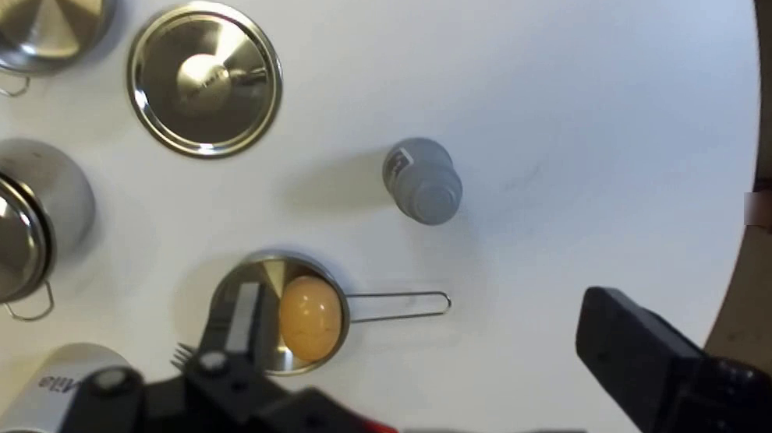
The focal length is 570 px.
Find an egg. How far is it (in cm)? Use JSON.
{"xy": [309, 311], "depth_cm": 38.7}
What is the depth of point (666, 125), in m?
0.359
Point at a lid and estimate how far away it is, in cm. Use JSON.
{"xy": [203, 60], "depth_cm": 36.0}
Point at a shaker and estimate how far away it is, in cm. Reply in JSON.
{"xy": [421, 177], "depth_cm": 31.2}
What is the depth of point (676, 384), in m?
0.122
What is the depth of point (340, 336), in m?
0.400
